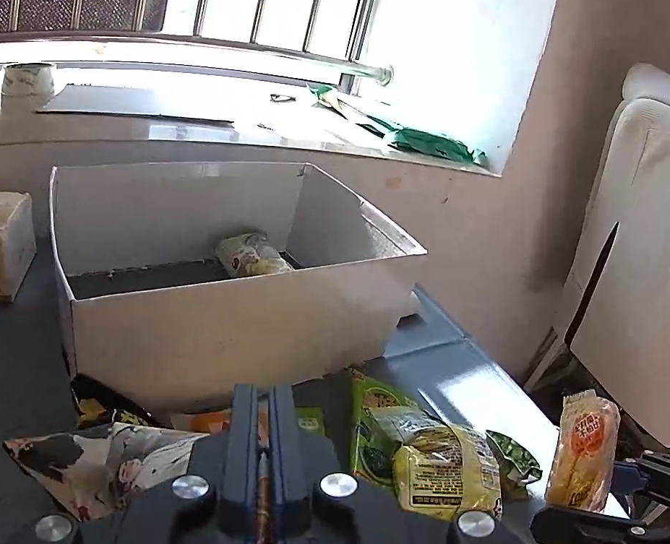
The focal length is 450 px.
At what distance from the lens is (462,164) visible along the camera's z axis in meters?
0.789

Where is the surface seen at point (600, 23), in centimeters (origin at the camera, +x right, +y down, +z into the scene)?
(59.0, -51.8, 71.3)

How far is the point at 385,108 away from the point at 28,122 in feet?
2.506

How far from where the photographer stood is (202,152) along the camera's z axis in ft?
1.623

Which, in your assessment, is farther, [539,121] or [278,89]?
[278,89]

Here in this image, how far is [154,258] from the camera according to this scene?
44.1cm

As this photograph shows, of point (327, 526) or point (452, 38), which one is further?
point (452, 38)

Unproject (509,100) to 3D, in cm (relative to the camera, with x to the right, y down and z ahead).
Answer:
(34.6, -32.4, 76.6)

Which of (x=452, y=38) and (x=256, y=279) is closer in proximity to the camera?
(x=256, y=279)

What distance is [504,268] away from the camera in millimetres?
992

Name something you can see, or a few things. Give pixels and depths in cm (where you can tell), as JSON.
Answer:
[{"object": "white open box", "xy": [227, 318], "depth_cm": 27.4}, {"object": "white chair", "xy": [641, 277], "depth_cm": 68.0}, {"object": "white cartoon-print snack bag", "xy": [104, 466]}]

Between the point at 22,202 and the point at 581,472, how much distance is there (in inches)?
18.73

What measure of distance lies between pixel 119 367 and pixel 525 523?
332 mm

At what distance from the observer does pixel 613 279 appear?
752 millimetres

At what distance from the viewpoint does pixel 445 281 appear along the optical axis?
2.934ft

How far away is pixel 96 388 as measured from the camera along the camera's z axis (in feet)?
0.756

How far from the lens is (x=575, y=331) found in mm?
901

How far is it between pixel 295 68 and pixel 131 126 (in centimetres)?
67.4
